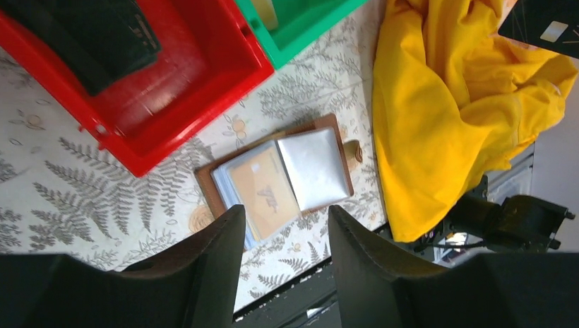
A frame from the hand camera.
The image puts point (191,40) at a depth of 25.7cm.
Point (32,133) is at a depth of 21.8cm.
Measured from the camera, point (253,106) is 30.4cm away.
